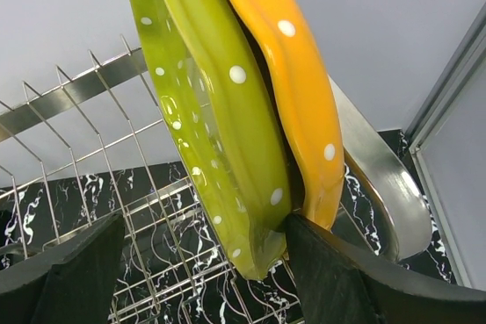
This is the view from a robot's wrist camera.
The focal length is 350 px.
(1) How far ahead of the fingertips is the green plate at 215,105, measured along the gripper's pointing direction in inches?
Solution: 0.4in
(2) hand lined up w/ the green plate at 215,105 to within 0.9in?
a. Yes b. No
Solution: b
